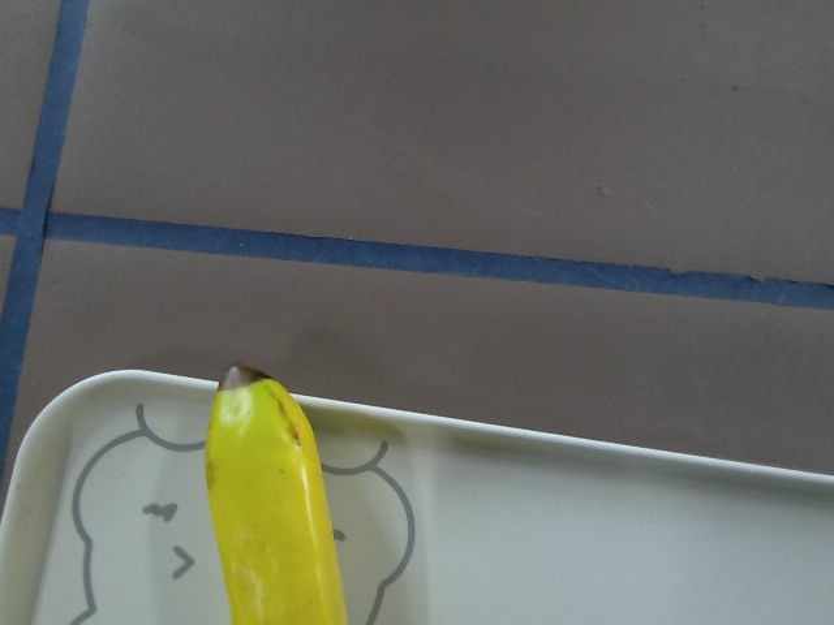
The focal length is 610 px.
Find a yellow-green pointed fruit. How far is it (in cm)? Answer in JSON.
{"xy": [274, 530], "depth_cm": 16.8}
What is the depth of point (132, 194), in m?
0.220
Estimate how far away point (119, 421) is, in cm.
20.5
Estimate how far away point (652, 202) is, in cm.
23.0
